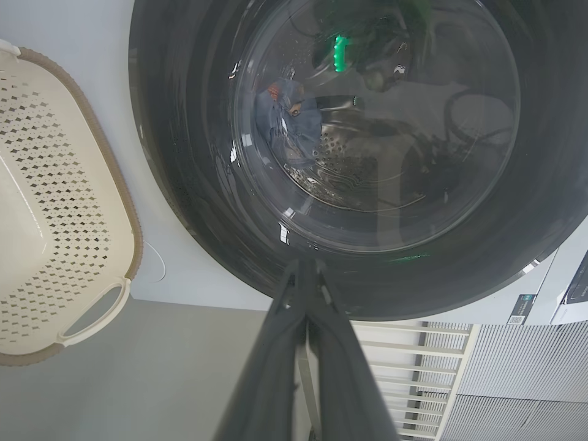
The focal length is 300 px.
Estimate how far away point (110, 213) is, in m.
0.406
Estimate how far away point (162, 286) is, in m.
0.509
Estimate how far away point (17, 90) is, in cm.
31.4
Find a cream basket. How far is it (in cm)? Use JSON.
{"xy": [33, 242], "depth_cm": 40.1}
